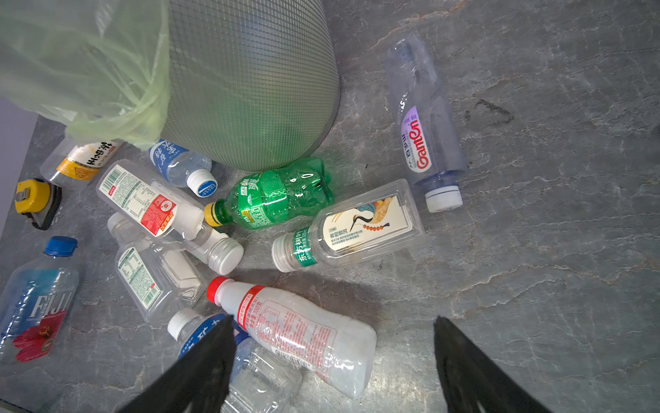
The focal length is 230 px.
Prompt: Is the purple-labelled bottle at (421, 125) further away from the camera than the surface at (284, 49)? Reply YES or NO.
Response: YES

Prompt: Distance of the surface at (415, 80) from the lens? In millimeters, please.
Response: roughly 243 millimeters

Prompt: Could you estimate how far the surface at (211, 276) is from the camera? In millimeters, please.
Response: roughly 320 millimeters

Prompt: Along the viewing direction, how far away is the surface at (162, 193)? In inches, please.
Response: roughly 11.4 inches

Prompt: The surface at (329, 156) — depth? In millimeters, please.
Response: roughly 308 millimeters

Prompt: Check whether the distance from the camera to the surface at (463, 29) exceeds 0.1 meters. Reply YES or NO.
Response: YES

